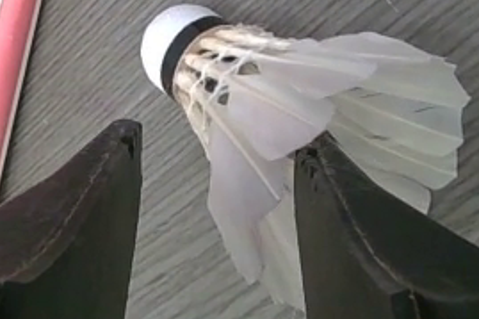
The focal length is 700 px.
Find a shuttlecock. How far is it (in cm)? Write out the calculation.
Position in the image: (257, 95)
Edges: (210, 170), (445, 63)
Size in the image = √((445 - 210)² + (170 - 63)²) = 258 px
Actual size ≈ 5.8 cm
Distance = focal length × actual size / size in the image = 700 × 5.8 / 258 = 15.7 cm
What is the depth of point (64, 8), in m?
0.234
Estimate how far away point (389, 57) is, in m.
0.153
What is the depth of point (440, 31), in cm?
17.4
